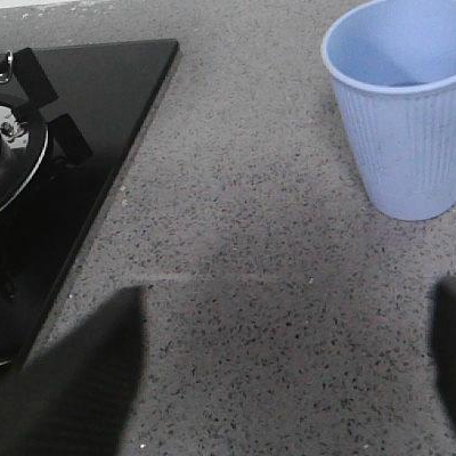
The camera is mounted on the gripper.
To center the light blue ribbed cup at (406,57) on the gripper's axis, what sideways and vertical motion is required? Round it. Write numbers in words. Seven centimetres right, two centimetres up.
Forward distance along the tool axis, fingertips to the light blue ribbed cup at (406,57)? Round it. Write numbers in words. Twenty-two centimetres.
